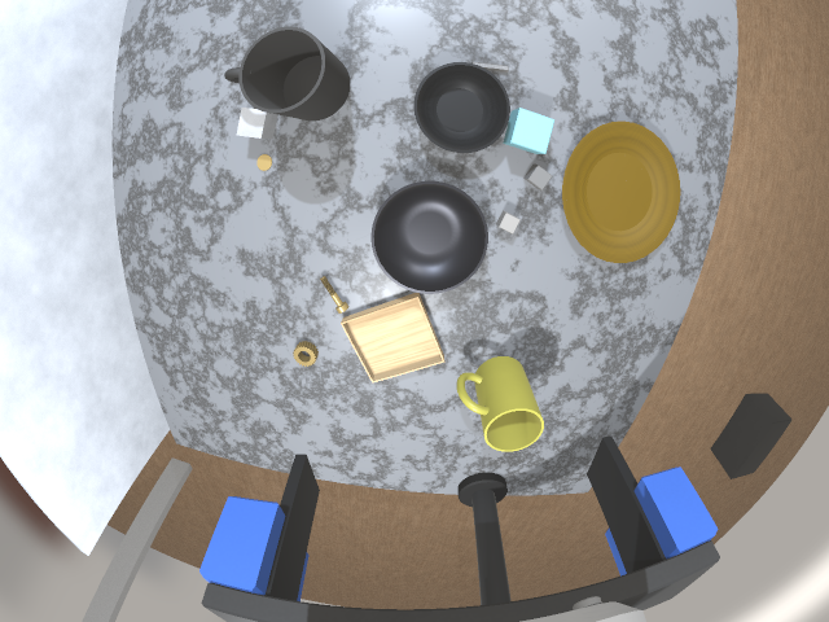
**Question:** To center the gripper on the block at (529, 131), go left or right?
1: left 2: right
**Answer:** 2

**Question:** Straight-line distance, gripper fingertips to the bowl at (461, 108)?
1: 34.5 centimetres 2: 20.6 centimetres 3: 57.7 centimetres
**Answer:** 1

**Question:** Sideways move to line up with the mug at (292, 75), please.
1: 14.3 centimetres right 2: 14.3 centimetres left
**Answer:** 2

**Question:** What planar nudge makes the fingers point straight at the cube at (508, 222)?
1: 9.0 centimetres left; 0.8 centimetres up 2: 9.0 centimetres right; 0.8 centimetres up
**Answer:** 2

